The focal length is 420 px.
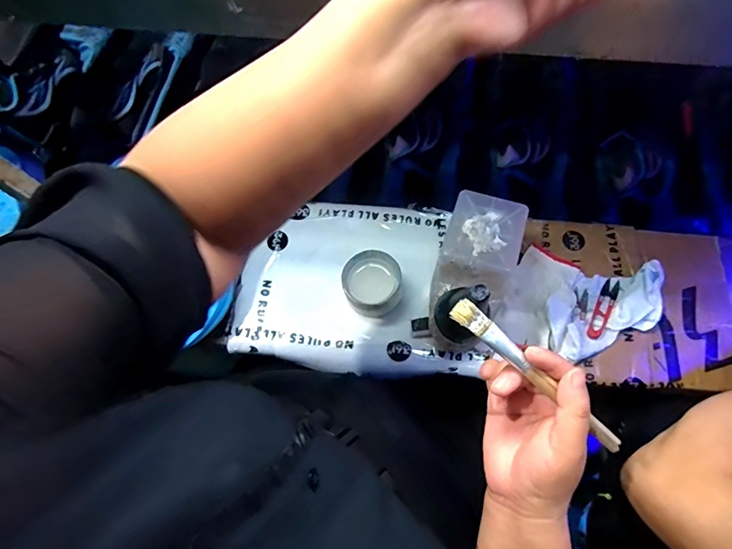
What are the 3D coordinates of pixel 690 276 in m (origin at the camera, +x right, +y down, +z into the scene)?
(0.493, 0.003, 0.602)

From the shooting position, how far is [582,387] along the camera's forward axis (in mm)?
271

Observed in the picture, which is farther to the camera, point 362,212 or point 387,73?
point 362,212

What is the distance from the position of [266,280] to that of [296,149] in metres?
0.41

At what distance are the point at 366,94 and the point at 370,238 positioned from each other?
417mm

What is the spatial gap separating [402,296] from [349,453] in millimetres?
318

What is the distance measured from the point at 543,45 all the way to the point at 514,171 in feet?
1.22

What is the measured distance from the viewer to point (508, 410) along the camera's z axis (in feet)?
1.10

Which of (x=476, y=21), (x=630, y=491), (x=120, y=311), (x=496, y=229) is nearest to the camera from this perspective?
(x=476, y=21)

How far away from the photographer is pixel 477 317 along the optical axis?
0.28 meters

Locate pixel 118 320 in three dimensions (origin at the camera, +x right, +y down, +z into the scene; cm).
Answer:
(-13.8, 2.6, 24.7)

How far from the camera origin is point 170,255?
25.5cm

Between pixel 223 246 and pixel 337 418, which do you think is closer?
pixel 223 246

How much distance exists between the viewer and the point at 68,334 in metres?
0.23

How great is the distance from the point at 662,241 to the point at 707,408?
0.30m

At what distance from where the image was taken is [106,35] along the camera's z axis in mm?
966

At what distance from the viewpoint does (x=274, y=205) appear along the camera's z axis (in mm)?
286

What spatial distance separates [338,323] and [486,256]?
23.3cm

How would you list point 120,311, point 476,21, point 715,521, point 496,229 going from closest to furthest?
point 476,21, point 120,311, point 715,521, point 496,229

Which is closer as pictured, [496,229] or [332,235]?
[496,229]

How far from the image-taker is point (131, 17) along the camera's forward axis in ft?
1.26

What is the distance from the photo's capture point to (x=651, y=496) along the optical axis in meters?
0.39

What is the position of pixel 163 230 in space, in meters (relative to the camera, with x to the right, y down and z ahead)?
(-0.116, -0.025, 0.251)
